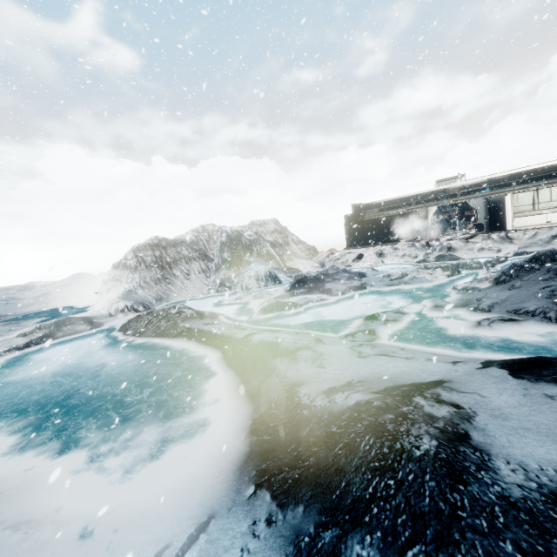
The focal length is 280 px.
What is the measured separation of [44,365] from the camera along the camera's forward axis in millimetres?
11039

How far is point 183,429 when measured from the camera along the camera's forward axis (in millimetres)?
5523

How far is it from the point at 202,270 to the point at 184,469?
2075 centimetres

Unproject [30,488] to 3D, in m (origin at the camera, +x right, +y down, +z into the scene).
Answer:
(-3.96, 3.35, 4.44)

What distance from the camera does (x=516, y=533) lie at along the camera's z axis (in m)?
2.29

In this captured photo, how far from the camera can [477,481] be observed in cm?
264

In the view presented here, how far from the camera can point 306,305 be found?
12875mm

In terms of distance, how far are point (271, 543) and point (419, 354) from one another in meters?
4.69

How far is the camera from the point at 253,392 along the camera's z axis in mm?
5930

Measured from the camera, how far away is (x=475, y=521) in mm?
2408

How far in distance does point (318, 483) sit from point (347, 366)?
9.45ft

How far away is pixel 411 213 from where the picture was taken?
25.7 meters

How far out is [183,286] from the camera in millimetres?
22328

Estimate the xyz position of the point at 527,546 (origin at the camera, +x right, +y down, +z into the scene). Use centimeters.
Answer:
(199, 213, 222)

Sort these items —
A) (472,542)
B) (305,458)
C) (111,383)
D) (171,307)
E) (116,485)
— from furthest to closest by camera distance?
(171,307)
(111,383)
(116,485)
(305,458)
(472,542)

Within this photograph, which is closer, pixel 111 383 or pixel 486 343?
pixel 486 343

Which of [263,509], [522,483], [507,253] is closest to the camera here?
[522,483]

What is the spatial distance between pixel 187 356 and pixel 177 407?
2944 millimetres

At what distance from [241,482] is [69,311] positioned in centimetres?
2817

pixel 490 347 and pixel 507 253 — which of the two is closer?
pixel 490 347

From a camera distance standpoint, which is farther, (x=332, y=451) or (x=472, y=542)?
(x=332, y=451)

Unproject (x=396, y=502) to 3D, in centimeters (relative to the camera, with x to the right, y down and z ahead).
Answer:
(113, 215, 268)

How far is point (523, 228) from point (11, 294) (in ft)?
201
